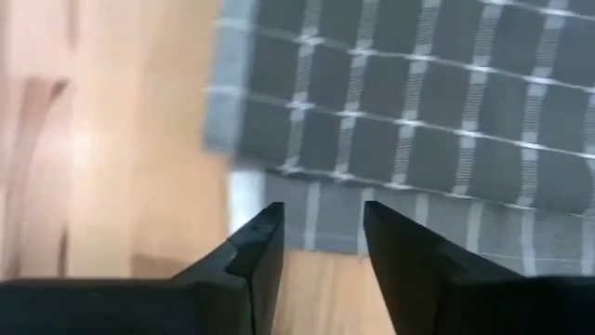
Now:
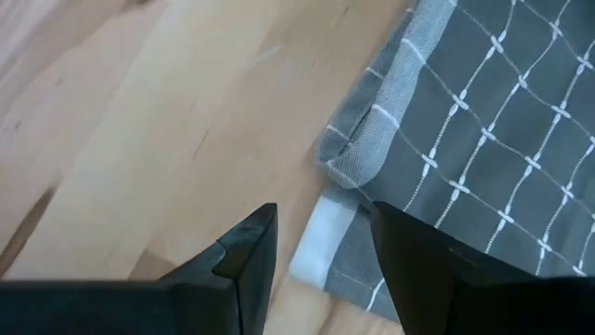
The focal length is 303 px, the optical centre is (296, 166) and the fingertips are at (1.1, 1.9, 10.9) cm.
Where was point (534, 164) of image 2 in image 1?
[424, 58]
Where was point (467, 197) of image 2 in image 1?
[363, 120]
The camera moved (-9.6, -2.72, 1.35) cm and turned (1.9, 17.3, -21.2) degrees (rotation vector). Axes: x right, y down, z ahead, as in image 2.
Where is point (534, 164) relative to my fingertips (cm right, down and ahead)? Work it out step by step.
Match in image 1: (424, 58)
Lens distortion: small
Corrected for the turn = (424, 58) rotated by (-1.9, -17.3, 21.2) degrees = (352, 110)
Shift in x = 352 - 534 = -182 px
Pixels from centre = 352 - 296 = 56 px
Depth = (focal length × move right - pixels from centre × move ahead) / shift = (303 × (-9.6) - 56 × 1.35) / (-182) = (-2908.8 - 75.6) / (-182) = -2984.4 / (-182) = 16.4 cm
Right of the camera ≈ 13.1 cm
Down from the camera ≈ -0.1 cm
Offset = (right, down, depth) - fingertips = (13.1, -0.1, 16.4) - (1.1, 1.9, 10.9) = (12.0, -2.0, 5.5) cm
If I closed now, would that point be between the fingertips? no
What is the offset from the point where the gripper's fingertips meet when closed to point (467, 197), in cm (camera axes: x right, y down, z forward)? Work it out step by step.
Match in image 1: (363, 120)
Lens distortion: small
Corrected for the turn = (363, 120) rotated by (-1.9, -17.3, 21.2) degrees = (282, 141)
Shift in x = 282 - 467 = -185 px
Pixels from centre = 282 - 296 = -14 px
Depth = (focal length × move right - pixels from centre × move ahead) / shift = (303 × (-9.6) - (-14) × 1.35) / (-185) = (-2908.8 - (-18.9)) / (-185) = -2889.9 / (-185) = 15.6 cm
Right of the camera = (x - centre x) × depth / focal length = (467 - 296) × 15.6 / 303 = 8.8 cm
Down from the camera = (y - centre y) × depth / focal length = (197 - 166) × 15.6 / 303 = 1.6 cm
Offset = (right, down, depth) - fingertips = (8.8, 1.6, 15.6) - (1.1, 1.9, 10.9) = (7.7, -0.3, 4.7) cm
If I closed now, would that point be between the fingertips? no
